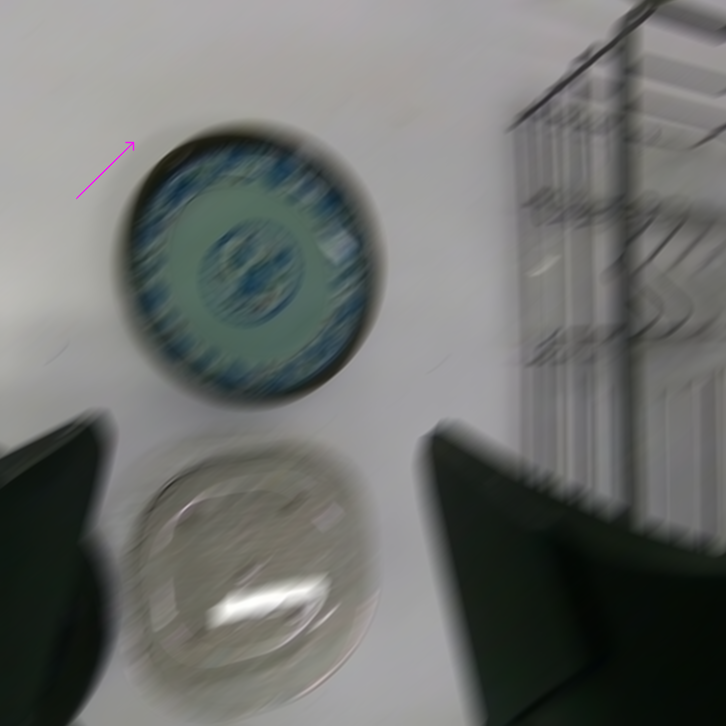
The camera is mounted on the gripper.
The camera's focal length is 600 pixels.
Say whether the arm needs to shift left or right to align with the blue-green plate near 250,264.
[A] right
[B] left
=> [B] left
